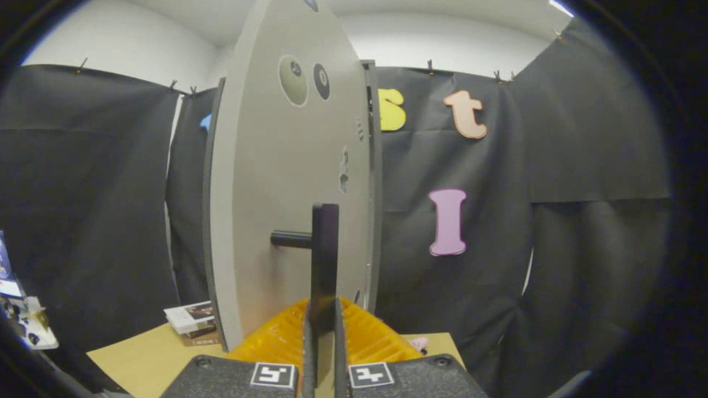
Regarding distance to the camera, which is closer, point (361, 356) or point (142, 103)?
point (361, 356)

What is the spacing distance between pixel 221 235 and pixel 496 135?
111.5 centimetres

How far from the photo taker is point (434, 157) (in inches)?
36.60

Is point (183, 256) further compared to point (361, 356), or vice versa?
point (183, 256)

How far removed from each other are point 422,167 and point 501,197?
394mm

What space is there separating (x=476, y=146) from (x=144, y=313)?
1896mm

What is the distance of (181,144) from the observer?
0.99 m

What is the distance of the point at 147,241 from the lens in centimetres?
82.6

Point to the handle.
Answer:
(324, 263)

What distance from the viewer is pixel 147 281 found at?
2.557ft

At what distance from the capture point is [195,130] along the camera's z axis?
39.28 inches

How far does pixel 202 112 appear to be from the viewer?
1.01m

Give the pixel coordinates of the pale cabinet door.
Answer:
[284,183]

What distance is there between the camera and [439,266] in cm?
91.5

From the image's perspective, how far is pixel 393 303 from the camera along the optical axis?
942 millimetres

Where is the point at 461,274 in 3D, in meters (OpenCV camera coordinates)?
(0.481, 0.365, 0.897)

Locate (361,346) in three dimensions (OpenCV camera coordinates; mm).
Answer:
(6, 75, 84)

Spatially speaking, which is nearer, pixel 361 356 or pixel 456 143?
pixel 361 356

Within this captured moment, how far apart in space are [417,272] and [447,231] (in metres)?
0.23
